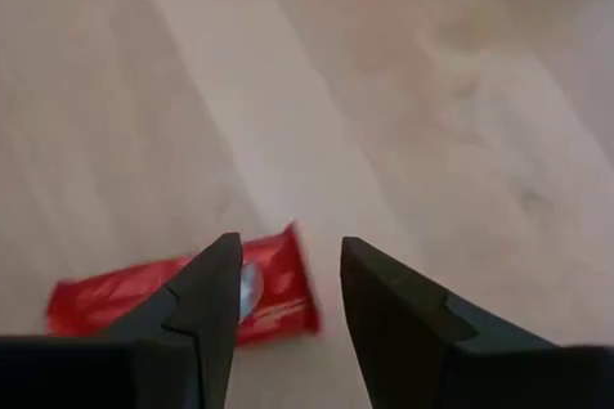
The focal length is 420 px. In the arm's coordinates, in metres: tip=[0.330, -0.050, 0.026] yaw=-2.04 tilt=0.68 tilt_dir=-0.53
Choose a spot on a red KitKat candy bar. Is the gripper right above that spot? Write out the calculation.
Red KitKat candy bar: at (92, 300)
Where the gripper would land: (289, 260)
Offset right in the image ≈ -0.059 m
Offset up in the image ≈ -0.013 m
Image right, in the arm's axes = (cos(yaw), sin(yaw)) = (cos(-2.04), sin(-2.04)) = (-0.452, -0.892)
Image up, in the arm's axes = (-sin(yaw), cos(yaw)) = (0.892, -0.452)
Move = offset right × image right + offset up × image up = -0.059 × (-0.452, -0.892) + (-0.013) × (0.892, -0.452) = (0.015, 0.059) m
Target = tip + move = (0.330, -0.050) + (0.015, 0.059) = (0.345, 0.009) m
Distance to move = √(0.015² + 0.059²) = 0.061 m
Lined up (within 0.02 m)? 0.061 ≥ 0.02, so no
